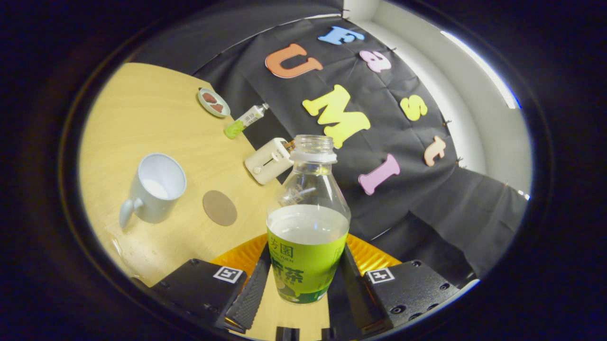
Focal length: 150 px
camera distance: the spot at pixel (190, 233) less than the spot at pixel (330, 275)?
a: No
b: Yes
a
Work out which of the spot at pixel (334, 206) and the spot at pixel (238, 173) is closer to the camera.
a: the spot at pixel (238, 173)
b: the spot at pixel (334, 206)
b
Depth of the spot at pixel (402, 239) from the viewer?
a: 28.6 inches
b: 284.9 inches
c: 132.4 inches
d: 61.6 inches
a
